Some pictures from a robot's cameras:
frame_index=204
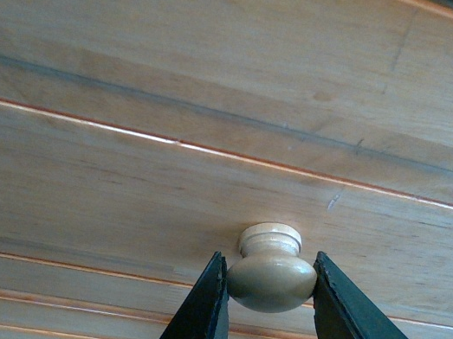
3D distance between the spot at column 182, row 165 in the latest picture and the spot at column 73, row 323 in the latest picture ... 12.8 centimetres
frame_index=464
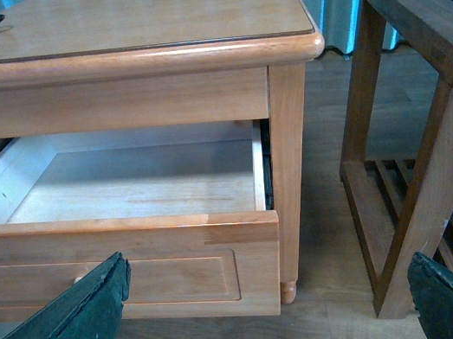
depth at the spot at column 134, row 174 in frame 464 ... 51.8 centimetres
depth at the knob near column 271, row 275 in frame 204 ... 8.6 centimetres
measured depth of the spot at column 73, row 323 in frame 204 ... 16.3 centimetres
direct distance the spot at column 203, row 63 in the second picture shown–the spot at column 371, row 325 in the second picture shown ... 53.1 centimetres
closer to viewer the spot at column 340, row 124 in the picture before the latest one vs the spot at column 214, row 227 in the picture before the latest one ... The spot at column 340, row 124 in the picture before the latest one
